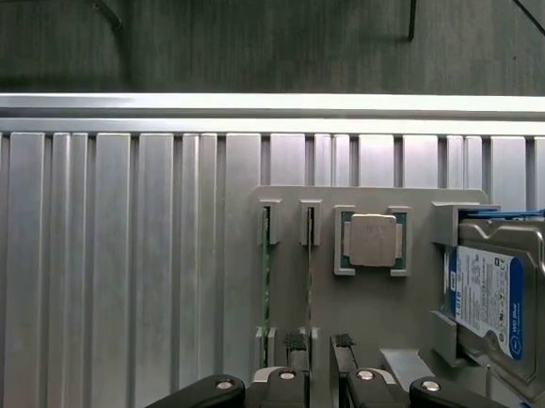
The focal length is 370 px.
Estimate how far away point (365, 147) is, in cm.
33.4
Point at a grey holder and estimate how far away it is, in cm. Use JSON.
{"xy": [377, 304], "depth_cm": 32.3}
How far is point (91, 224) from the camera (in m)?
0.334
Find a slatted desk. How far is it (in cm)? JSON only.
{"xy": [113, 258], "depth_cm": 33.2}
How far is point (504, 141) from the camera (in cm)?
33.3
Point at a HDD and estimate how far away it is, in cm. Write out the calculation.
Pixel: (489, 300)
Edge pixels: (503, 379), (504, 220)
Apparent size = √((504 − 503)² + (379 − 220)²) = 159 px
Real size ≈ 9.7 cm
Distance = focal length × real size / apparent size = 370 × 9.7 / 159 = 22.6 cm
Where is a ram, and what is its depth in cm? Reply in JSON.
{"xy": [310, 267], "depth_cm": 31.1}
